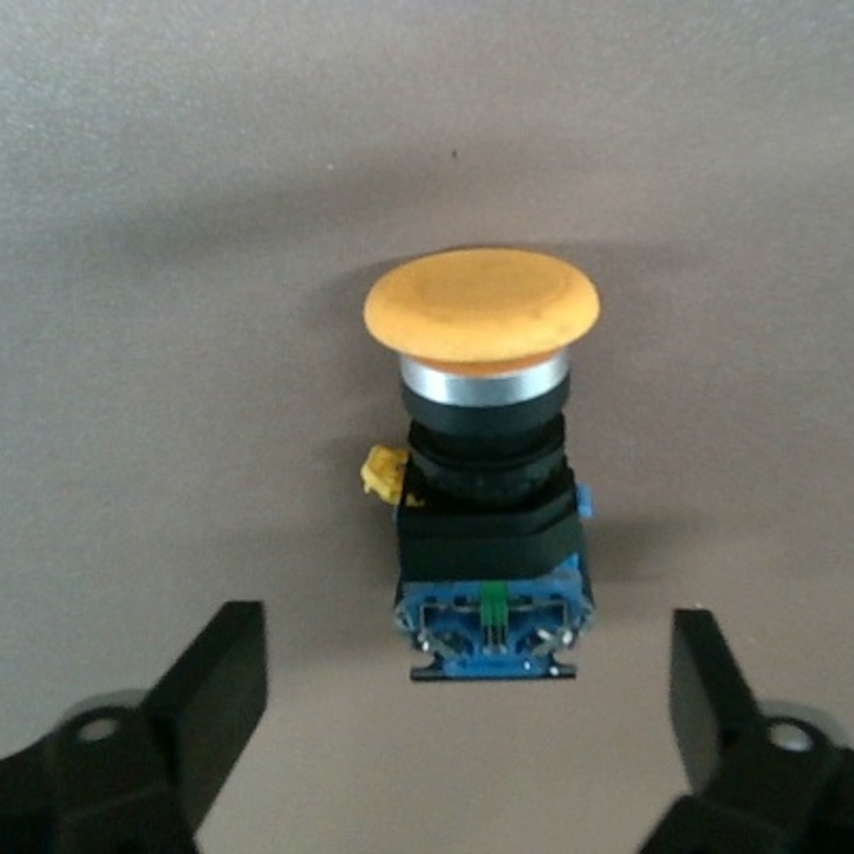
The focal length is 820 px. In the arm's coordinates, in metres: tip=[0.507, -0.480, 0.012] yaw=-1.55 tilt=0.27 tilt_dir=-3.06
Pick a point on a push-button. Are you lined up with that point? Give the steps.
Push-button: pixel (482, 452)
Spot straight below the gripper: (467, 665)
Offset right in the image ≈ 0.005 m
Offset up in the image ≈ 0.051 m
Image right, in the arm's axes = (cos(yaw), sin(yaw)) = (cos(-1.55), sin(-1.55)) = (0.021, -1.000)
Image up, in the arm's axes = (-sin(yaw), cos(yaw)) = (1.000, 0.021)
Move = offset right × image right + offset up × image up = 0.005 × (0.021, -1.000) + 0.051 × (1.000, 0.021) = (0.051, -0.004) m
Target = tip + move = (0.507, -0.480) + (0.051, -0.004) = (0.558, -0.484) m
Distance to move = √(0.051² + (-0.004)²) = 0.051 m
Lined up (within 0.02 m)? 0.051 ≥ 0.02, so no
